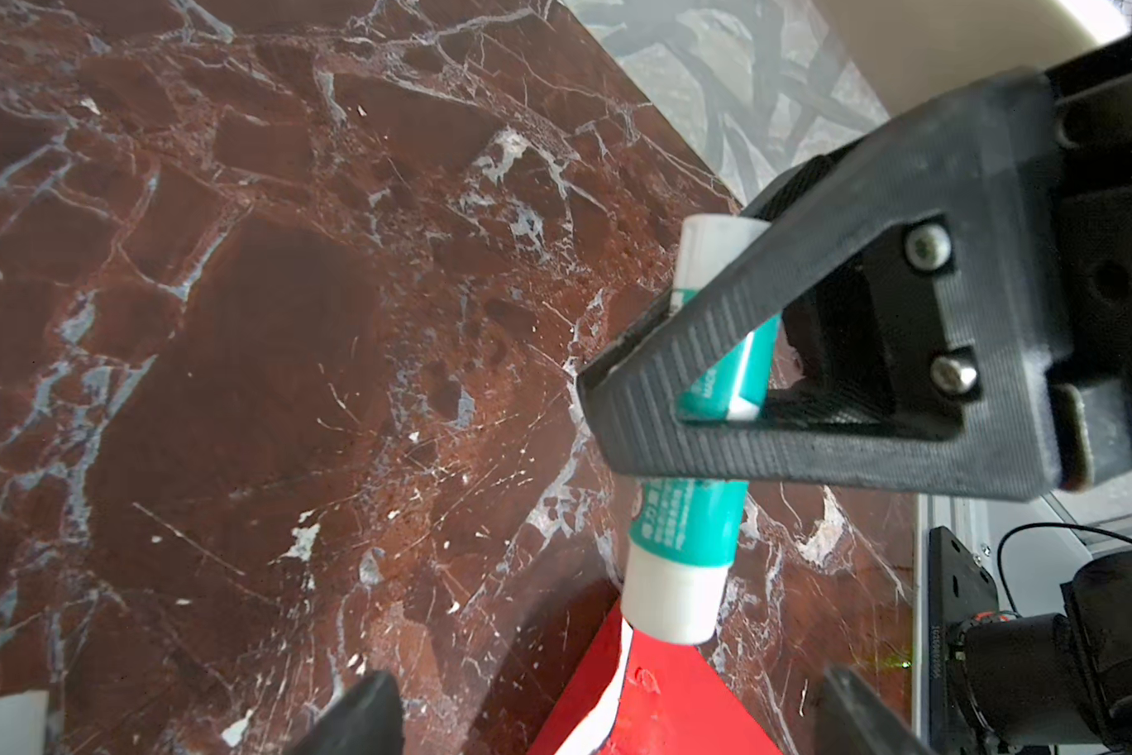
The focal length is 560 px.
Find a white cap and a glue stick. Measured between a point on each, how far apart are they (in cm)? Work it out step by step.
White cap: pixel (674, 593), depth ≈ 11.3 cm
Glue stick: pixel (690, 517), depth ≈ 11.0 cm
Gap in the image plane ≈ 1.5 cm
Depth gap = 11.3 - 11.0 = 0.3 cm
Distance = √(gap in the image plane² + depth gap²) = √(1.5² + 0.3²) = 1.5 cm
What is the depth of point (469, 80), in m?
0.333
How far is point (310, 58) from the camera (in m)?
0.269
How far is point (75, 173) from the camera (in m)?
0.187
